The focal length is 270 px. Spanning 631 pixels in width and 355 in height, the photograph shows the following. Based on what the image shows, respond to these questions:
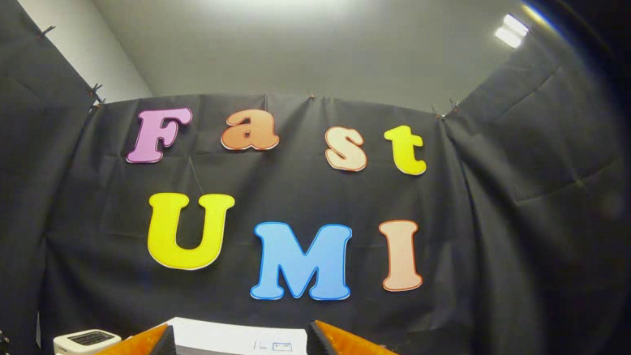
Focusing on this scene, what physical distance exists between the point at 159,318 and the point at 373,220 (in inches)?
34.97

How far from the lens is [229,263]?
0.801 metres

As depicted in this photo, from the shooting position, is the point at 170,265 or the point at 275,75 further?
the point at 275,75

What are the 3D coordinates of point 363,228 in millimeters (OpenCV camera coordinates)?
(185, 204, 947)

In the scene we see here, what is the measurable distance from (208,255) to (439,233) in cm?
91.4

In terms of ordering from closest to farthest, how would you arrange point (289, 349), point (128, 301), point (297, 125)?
point (289, 349)
point (128, 301)
point (297, 125)

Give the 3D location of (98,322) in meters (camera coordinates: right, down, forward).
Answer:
(-0.789, 0.617, 0.577)

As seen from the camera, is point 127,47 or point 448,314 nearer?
point 448,314

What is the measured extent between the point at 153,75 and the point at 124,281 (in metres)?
2.499

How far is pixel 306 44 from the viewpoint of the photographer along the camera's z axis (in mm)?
2030

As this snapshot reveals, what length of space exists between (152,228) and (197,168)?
12.61 inches

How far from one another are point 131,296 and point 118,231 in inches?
11.88

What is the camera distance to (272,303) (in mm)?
764

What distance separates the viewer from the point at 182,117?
1029mm

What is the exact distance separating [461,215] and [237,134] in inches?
40.11

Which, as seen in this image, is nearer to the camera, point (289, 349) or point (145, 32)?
point (289, 349)

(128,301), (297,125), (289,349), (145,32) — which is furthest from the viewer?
(145,32)

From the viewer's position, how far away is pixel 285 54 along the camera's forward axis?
2148 mm

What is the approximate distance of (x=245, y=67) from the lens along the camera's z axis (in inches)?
90.12

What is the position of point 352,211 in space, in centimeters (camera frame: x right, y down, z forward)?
(14.2, 13.7, 97.0)

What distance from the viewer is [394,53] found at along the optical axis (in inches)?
76.18

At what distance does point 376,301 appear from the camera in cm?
82.2

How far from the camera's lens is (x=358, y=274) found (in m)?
0.861
